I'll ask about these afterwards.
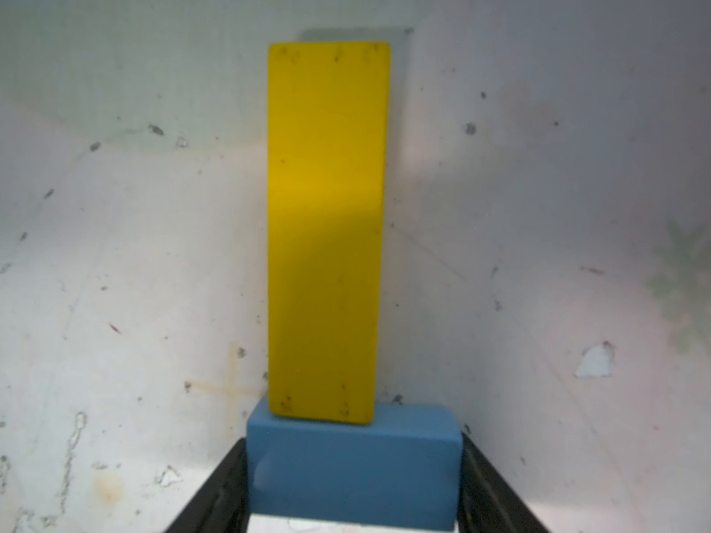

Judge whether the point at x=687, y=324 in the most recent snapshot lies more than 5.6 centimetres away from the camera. Yes
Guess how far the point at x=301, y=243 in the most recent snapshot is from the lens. About 8 centimetres from the camera.
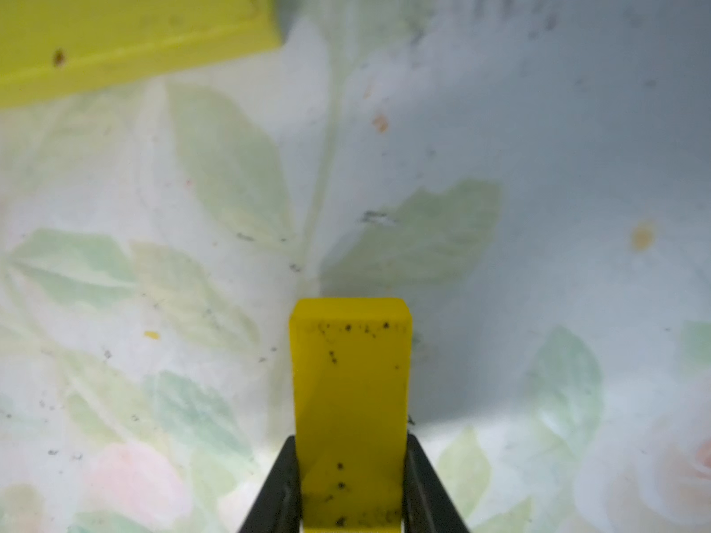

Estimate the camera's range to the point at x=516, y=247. Around 9 centimetres.
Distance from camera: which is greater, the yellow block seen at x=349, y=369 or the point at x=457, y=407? The point at x=457, y=407 lies farther out.
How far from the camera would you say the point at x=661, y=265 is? It's 10 centimetres away.
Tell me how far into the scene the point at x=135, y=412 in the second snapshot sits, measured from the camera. It's about 10 centimetres away.
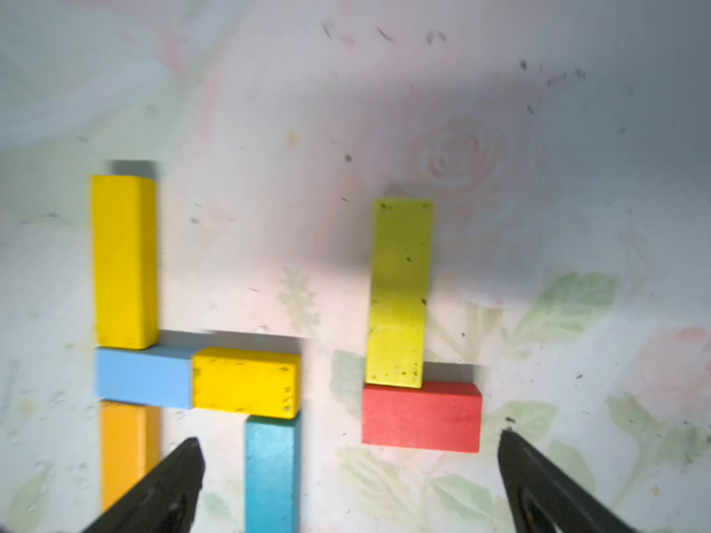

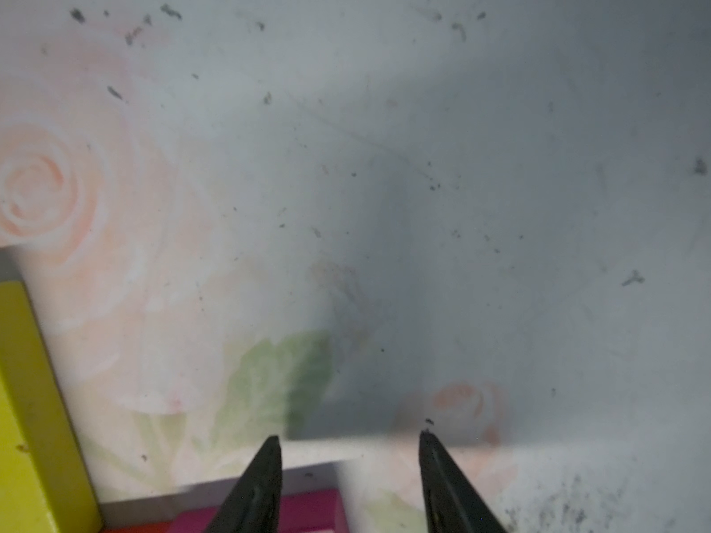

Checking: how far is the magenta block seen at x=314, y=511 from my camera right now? The camera is 10 centimetres from the magenta block seen at x=314, y=511.
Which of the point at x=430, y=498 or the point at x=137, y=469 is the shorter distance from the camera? The point at x=430, y=498.
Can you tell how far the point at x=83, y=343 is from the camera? Looks like 9 centimetres.
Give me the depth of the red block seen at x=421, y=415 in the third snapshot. I'd estimate 15 centimetres.
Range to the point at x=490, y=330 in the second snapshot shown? Approximately 10 centimetres.
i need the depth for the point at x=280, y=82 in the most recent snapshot Close to 8 centimetres.
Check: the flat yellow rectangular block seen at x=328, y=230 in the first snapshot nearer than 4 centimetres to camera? No
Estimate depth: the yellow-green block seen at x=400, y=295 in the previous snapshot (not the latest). The camera is 15 centimetres from the yellow-green block seen at x=400, y=295 in the previous snapshot (not the latest).
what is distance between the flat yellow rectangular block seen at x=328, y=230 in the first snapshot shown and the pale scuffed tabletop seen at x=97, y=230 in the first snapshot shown Looks like 8 centimetres.
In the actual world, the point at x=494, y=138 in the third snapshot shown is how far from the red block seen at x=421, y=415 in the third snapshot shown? ~14 centimetres
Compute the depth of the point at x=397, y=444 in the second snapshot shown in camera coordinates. It's 8 centimetres away.
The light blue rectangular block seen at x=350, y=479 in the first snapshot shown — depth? It's roughly 8 centimetres from the lens.
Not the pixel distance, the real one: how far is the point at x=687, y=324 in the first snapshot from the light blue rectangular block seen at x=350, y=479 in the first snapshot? It's about 10 centimetres.
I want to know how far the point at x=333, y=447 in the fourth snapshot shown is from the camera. Somewhere near 10 centimetres.
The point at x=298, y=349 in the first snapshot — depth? 8 centimetres from the camera.
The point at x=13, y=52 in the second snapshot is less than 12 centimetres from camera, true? Yes
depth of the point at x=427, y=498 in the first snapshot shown I'd say 8 centimetres.
